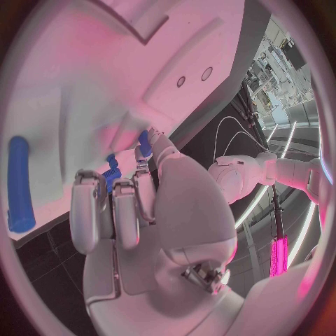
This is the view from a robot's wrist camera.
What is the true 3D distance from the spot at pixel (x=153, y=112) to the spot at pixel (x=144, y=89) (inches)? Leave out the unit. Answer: 1.5
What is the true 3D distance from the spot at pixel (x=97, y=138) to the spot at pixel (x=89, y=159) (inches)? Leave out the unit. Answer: 1.2
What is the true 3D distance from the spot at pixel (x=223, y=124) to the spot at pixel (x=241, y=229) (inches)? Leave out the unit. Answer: 107.3
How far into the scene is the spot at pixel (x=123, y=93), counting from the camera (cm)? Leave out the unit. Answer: 6.9
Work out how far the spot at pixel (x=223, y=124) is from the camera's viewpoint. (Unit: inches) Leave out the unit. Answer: 22.0
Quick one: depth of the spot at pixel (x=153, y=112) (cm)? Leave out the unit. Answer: 11.9
